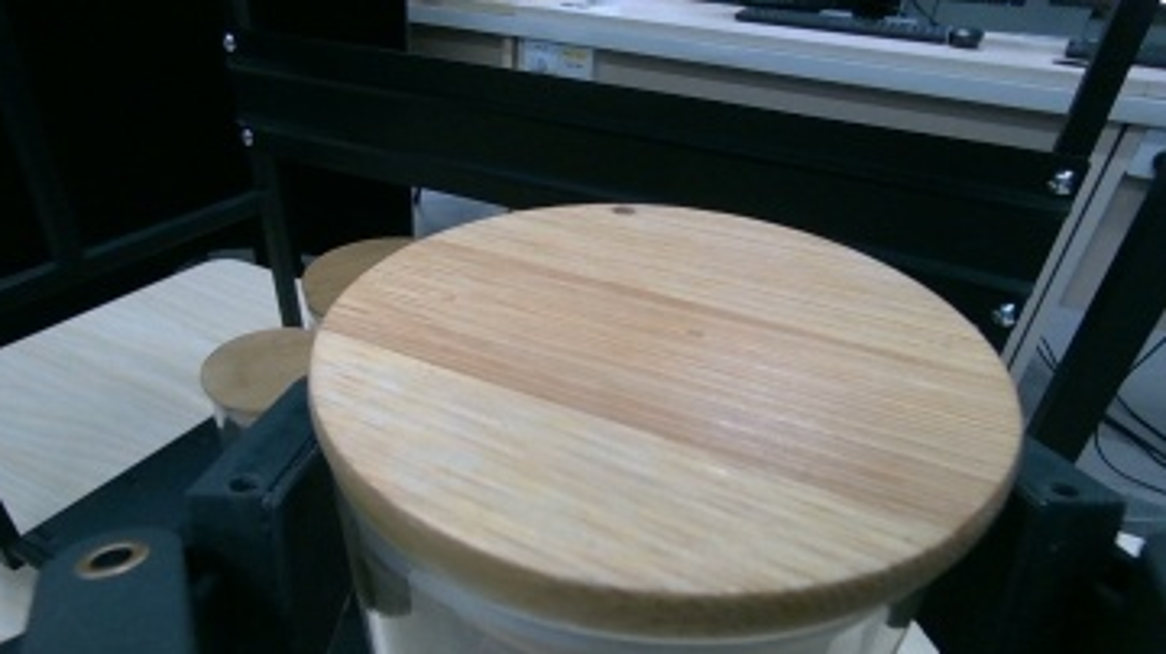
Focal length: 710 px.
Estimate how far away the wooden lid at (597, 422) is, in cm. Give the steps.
Real size ≈ 6.4 cm
Endpoints: (315, 422), (1018, 422)
Apparent size = 1018 − 315 = 703 px
Distance = focal length × real size ÷ apparent size = 710 × 6.4 ÷ 703 = 6.5 cm
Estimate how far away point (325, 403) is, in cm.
6.4
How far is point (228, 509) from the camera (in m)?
0.07
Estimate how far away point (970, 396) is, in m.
0.07
